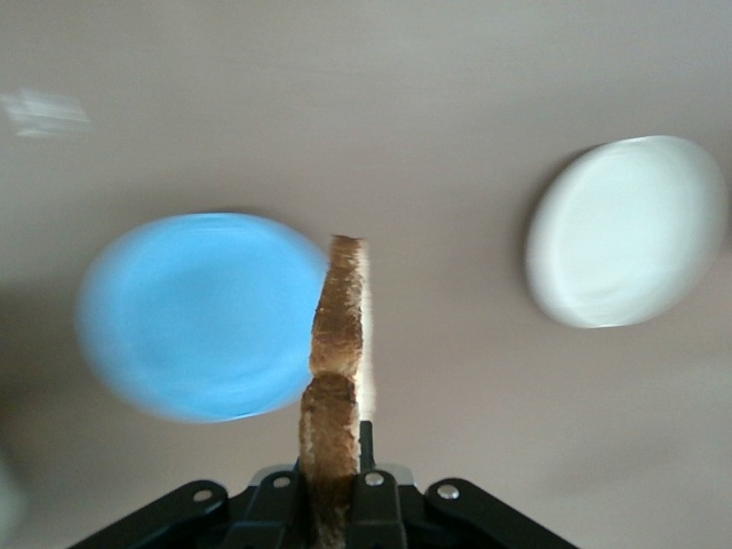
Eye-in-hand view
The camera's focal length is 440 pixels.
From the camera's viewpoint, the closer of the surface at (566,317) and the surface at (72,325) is the surface at (72,325).
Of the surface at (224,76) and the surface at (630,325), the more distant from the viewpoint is the surface at (630,325).
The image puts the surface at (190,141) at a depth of 0.35 m.
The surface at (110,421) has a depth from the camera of 0.42 m.
